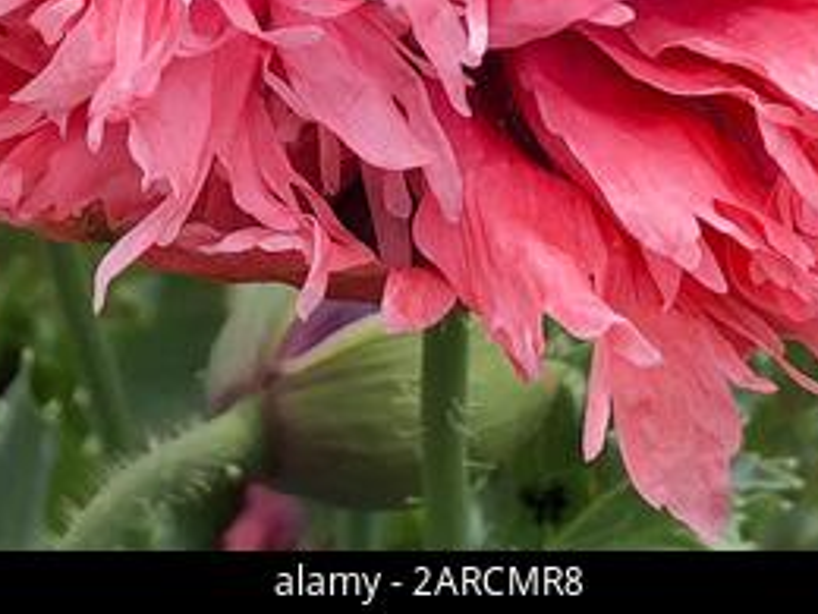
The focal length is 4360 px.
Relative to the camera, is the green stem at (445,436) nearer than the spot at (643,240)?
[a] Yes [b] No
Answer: b
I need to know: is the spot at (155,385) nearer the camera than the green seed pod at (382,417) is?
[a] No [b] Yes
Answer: a
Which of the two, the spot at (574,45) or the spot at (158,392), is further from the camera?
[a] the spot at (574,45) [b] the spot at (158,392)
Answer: b
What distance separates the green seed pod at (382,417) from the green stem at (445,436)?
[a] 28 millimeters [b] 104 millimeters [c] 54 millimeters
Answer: a
